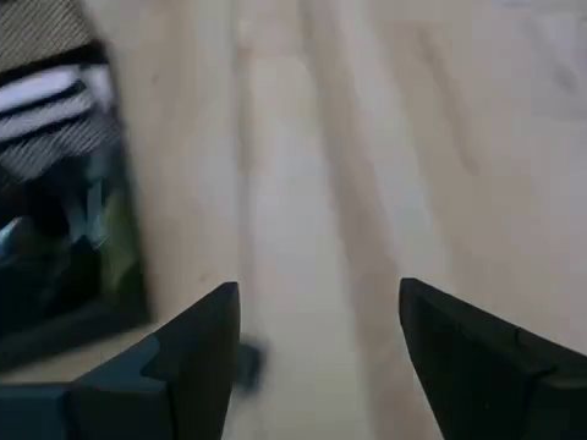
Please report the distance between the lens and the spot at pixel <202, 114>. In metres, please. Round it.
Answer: 0.24 m
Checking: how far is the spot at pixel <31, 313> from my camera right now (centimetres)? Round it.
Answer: 16 cm
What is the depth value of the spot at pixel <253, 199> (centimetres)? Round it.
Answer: 20 cm
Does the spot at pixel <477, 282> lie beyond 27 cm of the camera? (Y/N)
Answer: N
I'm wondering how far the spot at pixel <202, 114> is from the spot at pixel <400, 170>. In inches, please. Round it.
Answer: 5 in
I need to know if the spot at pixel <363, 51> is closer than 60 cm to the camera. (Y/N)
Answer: Y
